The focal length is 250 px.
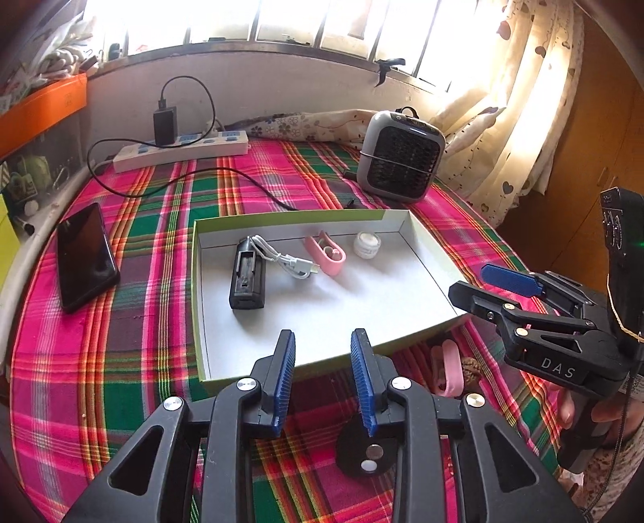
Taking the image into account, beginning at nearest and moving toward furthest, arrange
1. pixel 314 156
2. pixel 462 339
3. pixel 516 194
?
pixel 462 339
pixel 314 156
pixel 516 194

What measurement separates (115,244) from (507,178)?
107.8 cm

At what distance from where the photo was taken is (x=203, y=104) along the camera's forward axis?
0.38 meters

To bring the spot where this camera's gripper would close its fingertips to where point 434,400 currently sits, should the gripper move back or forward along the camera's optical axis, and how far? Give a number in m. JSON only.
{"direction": "back", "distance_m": 0.060}

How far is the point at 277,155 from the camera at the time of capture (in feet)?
1.34

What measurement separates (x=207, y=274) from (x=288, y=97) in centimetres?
44.8

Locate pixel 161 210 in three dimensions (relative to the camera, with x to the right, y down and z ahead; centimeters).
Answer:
(-19.7, -7.8, 25.1)

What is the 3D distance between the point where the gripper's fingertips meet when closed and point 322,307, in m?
0.08

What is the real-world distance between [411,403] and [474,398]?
2.3cm

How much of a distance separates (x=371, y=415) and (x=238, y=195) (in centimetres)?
29.6

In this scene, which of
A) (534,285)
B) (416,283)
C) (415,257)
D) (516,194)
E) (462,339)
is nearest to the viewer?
(534,285)

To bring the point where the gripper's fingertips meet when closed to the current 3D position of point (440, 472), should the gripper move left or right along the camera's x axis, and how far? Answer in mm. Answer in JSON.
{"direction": "right", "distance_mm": 28}

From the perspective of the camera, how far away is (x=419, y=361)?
191mm

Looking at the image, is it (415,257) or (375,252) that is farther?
(415,257)

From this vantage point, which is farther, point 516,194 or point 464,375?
point 516,194

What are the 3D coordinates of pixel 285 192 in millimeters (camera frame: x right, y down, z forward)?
(-48, -109, 320)

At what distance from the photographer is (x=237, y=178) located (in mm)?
323

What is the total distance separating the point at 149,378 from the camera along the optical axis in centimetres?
13.5

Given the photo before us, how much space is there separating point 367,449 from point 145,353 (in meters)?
0.17

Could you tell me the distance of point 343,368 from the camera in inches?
6.91

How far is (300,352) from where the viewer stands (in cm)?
17.7

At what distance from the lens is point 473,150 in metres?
0.63

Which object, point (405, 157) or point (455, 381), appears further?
point (405, 157)

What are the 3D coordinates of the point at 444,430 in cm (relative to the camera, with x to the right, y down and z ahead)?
(4.0, 5.1, 6.2)

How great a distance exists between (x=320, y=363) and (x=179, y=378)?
4.00 inches

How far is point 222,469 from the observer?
4.2 centimetres

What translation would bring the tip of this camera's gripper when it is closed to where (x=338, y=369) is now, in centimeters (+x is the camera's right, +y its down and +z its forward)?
(1.2, 3.4, 3.8)
